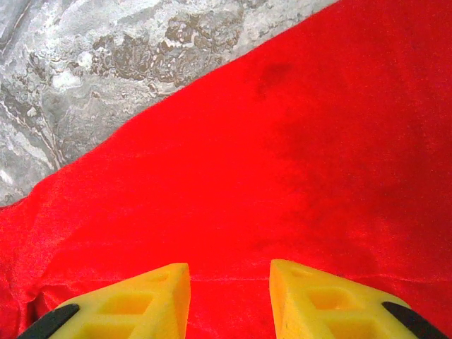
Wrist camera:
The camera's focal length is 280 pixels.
Question: right of the claw: the red cloth near (305, 153)? (Y/N)
Answer: Y.

Question: Forward gap along the tool axis between gripper tips and the red cloth near (305, 153) in inches?
Answer: Around 1.7 inches forward.

Question: What vertical jog, in the end effector's frame, puts the fingertips in line with the red cloth near (305, 153) in inches?
Answer: About 1.0 inches up.

